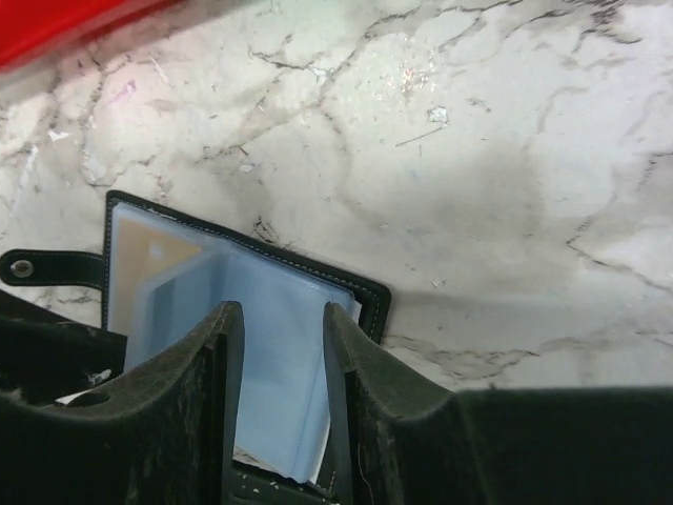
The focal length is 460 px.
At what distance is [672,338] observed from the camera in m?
0.145

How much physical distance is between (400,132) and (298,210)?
0.052 m

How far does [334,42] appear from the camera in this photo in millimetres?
168

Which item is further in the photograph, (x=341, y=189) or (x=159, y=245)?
(x=159, y=245)

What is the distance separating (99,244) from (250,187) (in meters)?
0.111

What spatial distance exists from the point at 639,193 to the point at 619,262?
2.1cm

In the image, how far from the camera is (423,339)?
178 millimetres

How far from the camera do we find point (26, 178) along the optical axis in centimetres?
26.2

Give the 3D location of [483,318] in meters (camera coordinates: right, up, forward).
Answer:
(0.052, -0.023, 0.167)

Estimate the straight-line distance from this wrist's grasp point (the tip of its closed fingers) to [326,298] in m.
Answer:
0.040

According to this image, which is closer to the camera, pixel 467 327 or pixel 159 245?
pixel 467 327

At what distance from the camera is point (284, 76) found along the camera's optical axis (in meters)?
0.179

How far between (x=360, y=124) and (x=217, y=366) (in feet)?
0.351

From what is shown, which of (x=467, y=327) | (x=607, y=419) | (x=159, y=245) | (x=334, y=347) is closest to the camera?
(x=607, y=419)

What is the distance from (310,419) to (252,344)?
4.2cm

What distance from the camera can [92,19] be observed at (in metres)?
0.183

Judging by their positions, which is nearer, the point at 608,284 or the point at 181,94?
the point at 608,284

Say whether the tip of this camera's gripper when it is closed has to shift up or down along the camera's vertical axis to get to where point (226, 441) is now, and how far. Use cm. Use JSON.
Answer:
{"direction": "down", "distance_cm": 2.7}

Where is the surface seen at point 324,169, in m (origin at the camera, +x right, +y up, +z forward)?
(-0.005, 0.032, 0.180)

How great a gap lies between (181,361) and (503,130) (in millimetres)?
121

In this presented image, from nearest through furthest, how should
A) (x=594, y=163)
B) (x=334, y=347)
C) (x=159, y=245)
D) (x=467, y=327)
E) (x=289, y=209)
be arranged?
(x=334, y=347) → (x=594, y=163) → (x=467, y=327) → (x=289, y=209) → (x=159, y=245)

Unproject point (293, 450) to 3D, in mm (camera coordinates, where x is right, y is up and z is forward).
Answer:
(-20, -92, 209)

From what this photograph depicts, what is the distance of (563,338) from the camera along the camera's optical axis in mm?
158

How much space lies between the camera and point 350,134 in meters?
0.173

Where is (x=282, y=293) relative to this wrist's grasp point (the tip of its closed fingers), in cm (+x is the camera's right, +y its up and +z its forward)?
(-0.5, 0.2, 4.5)

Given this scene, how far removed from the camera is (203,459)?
87 millimetres

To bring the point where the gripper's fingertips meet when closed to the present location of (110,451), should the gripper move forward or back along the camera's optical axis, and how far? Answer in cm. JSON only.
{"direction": "back", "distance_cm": 10.2}
